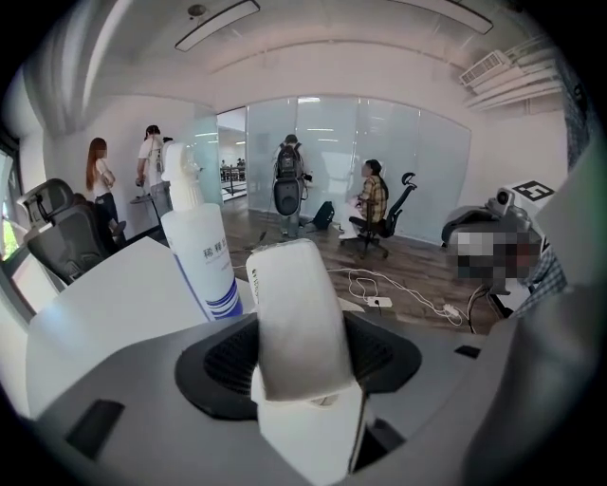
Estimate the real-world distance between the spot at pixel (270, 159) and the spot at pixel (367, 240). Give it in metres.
2.50 m
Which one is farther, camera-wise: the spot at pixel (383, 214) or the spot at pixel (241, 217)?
The spot at pixel (241, 217)
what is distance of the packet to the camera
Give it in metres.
0.08 m
